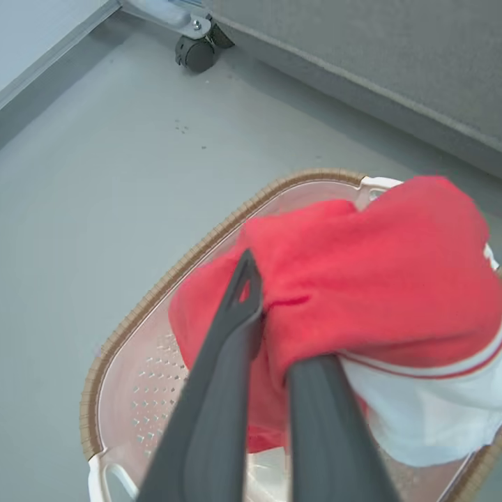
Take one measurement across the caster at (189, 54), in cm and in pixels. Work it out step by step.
Physical span ≈ 6.2 cm
Endpoints: (175, 53), (214, 57)
Span in the image = √((214 - 175)² + (57 - 53)²) = 39 px
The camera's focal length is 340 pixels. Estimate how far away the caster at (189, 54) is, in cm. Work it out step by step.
Depth = focal length × physical span / span in the image = 340 × 6.2 / 39 = 54.1 cm
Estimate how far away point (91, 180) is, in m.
0.515
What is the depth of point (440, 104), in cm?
32.1
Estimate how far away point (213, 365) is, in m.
0.069
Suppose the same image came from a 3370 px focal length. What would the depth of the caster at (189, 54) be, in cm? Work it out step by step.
Depth = focal length × physical span / span in the image = 3370 × 6.2 / 39 = 535.7 cm
